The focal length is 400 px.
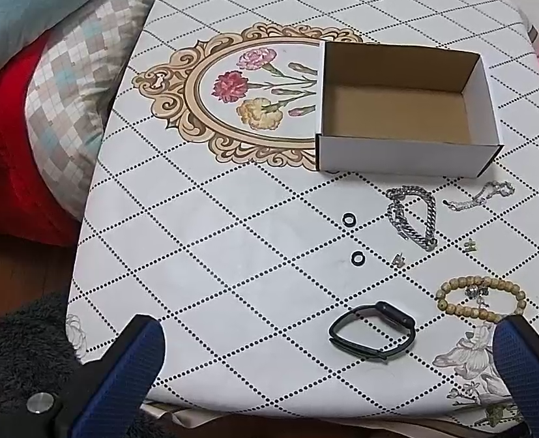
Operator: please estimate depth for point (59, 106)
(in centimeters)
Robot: 47.0 centimetres
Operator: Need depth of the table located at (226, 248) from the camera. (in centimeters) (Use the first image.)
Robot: 39.9 centimetres
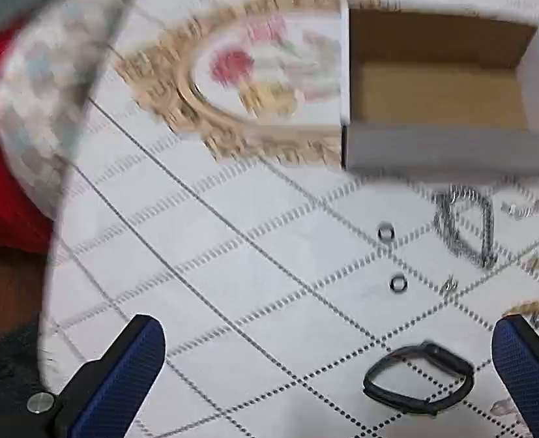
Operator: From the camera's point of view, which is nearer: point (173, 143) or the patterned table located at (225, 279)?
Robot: the patterned table located at (225, 279)
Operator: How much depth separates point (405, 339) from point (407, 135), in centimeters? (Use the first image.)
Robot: 6.7 centimetres
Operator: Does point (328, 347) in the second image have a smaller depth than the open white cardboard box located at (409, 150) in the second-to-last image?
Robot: yes
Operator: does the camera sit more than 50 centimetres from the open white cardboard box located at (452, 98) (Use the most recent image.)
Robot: no
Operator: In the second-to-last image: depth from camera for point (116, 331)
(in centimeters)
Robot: 38.1 centimetres
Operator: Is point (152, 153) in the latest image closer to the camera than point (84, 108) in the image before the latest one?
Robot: yes
